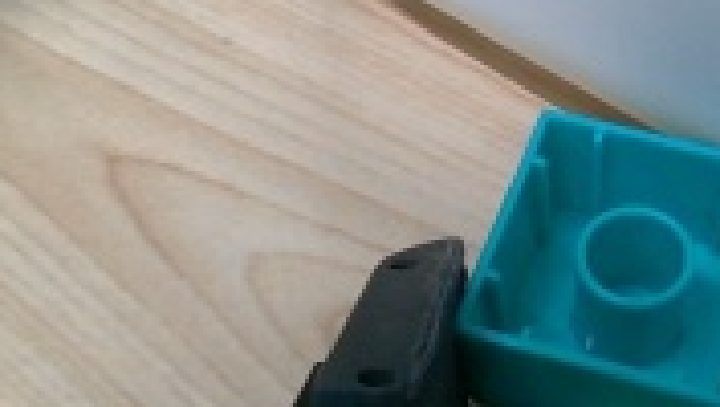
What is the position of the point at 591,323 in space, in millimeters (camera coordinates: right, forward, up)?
(23, 84, -12)

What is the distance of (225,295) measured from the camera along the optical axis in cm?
12.7

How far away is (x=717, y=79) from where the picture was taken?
0.325ft

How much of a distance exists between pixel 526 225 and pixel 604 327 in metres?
0.016

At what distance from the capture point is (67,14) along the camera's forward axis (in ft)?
0.549

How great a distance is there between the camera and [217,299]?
127mm

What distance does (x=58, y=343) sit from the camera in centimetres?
12.8

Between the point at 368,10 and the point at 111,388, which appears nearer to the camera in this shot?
the point at 111,388

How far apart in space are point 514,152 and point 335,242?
29mm

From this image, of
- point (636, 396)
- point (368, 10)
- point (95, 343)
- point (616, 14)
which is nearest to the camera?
point (636, 396)

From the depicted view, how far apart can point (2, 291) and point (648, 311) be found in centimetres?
9.4

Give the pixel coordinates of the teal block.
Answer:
[628,291]

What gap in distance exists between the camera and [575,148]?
95 mm

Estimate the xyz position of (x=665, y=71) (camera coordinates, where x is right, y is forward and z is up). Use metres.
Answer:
(0.036, 0.103, 0.016)

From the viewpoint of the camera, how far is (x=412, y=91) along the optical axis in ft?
0.469

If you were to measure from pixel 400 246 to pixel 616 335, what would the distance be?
0.048 m

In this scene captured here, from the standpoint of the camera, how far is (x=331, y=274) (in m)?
0.126

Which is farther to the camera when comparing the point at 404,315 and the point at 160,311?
the point at 160,311
